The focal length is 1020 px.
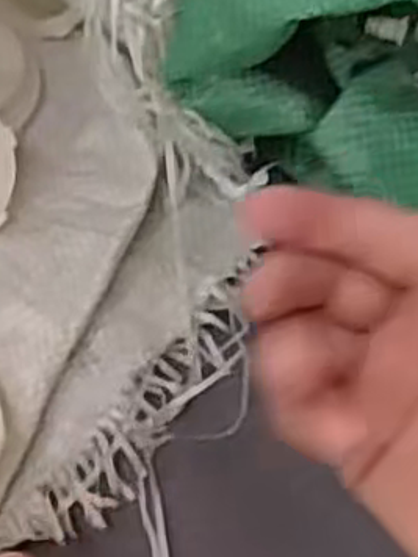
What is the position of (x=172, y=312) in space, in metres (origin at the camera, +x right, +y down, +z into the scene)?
(-0.012, 0.011, 0.347)

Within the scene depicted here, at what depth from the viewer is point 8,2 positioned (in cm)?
40.0

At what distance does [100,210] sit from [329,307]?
0.105 m

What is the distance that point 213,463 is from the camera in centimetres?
32.9

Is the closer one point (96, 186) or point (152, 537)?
point (152, 537)

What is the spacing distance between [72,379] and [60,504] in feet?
0.140

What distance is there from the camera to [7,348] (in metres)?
0.339

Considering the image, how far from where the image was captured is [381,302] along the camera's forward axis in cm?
29.1

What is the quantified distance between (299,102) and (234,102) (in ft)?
0.071

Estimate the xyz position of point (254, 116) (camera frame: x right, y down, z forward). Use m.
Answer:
(0.015, -0.054, 0.347)

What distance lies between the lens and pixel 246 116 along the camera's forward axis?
1.141 ft

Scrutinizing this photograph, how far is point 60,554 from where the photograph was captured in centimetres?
32.0

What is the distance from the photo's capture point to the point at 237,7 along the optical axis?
304 millimetres

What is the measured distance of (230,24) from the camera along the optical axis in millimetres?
306

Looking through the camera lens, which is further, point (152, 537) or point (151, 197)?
point (151, 197)

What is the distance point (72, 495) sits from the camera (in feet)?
1.059

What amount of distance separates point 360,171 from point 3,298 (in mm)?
127

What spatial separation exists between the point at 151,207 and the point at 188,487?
0.099 metres

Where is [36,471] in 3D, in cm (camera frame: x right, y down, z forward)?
(-5.6, 6.3, 32.5)
